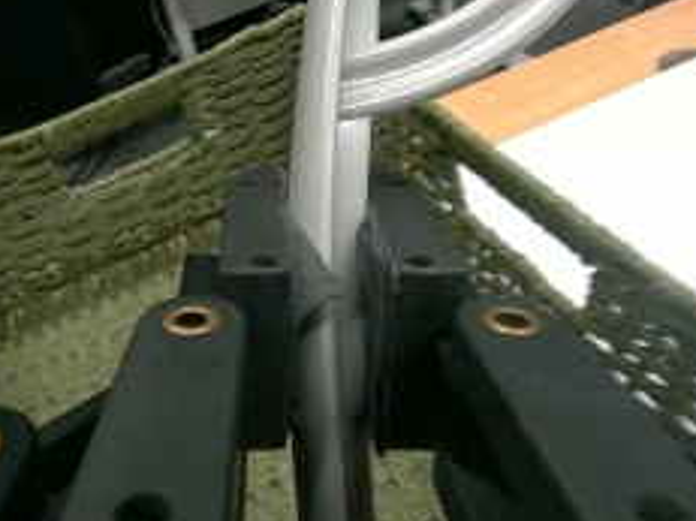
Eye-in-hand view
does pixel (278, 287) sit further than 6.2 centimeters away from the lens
yes
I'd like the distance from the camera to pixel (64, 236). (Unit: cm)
Around 37.1 centimeters.
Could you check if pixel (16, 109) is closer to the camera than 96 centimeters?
no
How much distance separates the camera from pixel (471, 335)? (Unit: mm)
Estimated at 77 millimeters.
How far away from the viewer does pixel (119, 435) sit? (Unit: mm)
Roughly 58 millimeters.
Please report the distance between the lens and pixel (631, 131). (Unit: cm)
45.2 centimeters from the camera.
